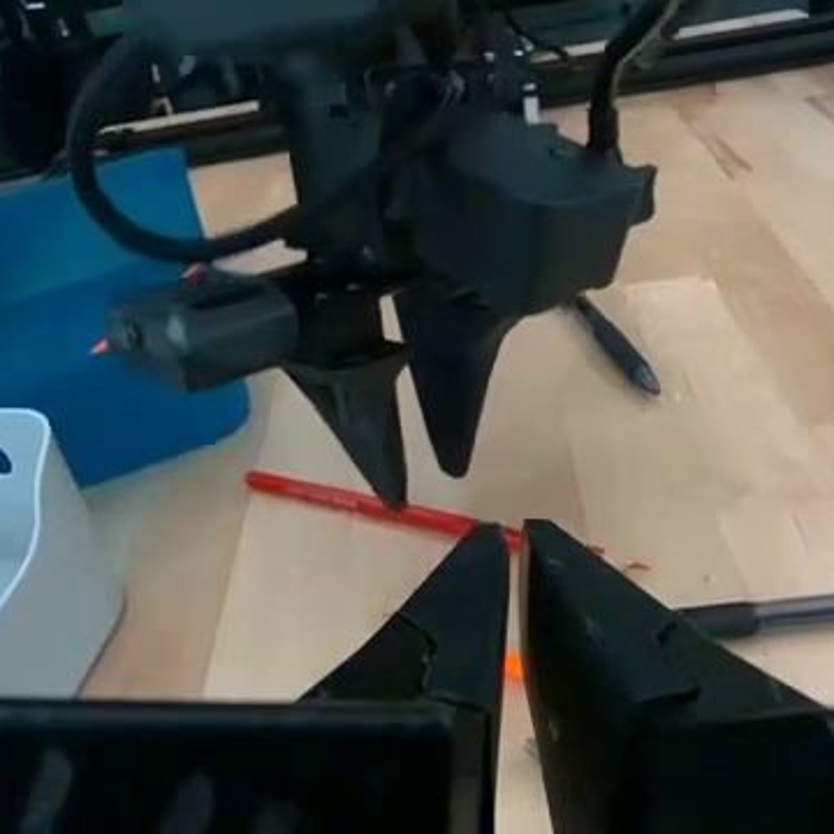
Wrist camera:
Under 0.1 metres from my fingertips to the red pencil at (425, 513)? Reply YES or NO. NO.
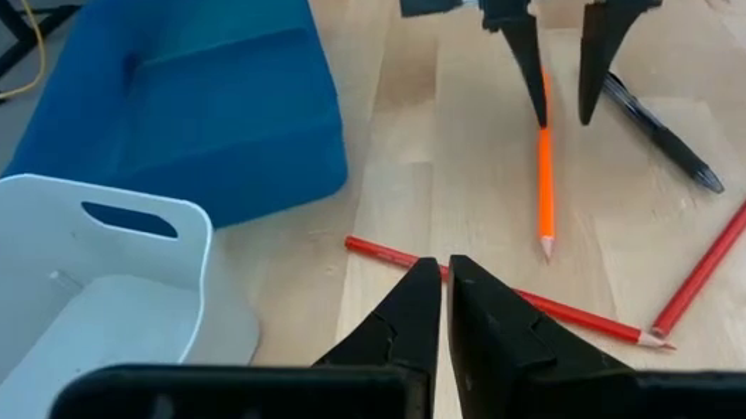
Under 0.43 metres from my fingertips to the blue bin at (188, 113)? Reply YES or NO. YES.
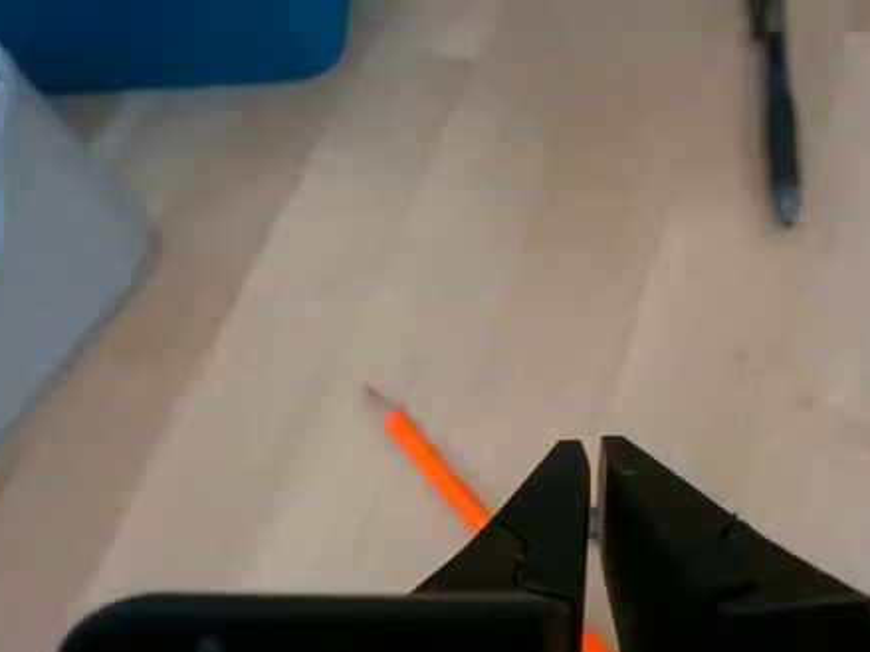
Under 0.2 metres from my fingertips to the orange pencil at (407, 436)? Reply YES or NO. YES.
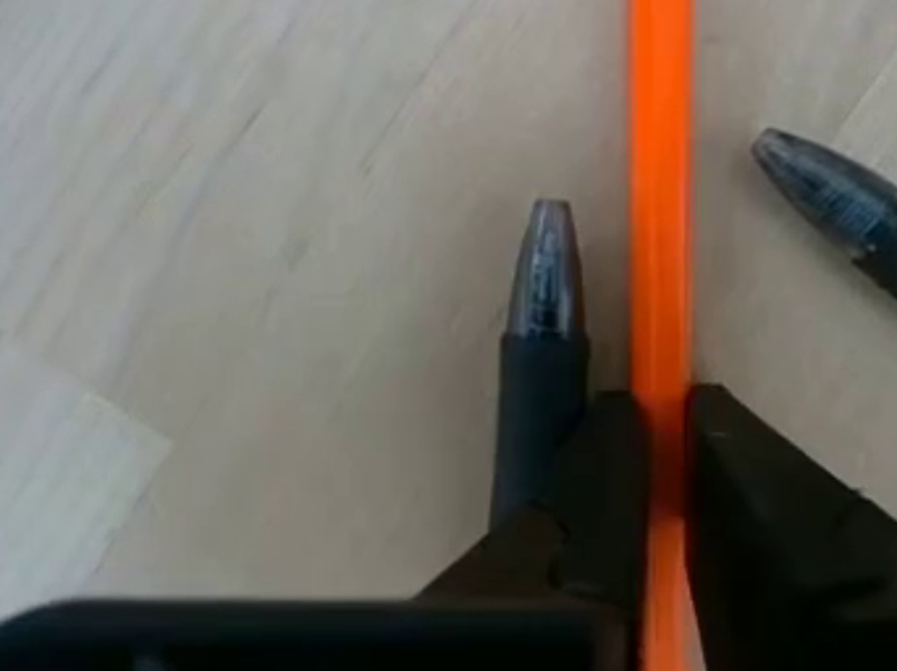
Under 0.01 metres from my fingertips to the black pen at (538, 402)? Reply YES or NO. NO.
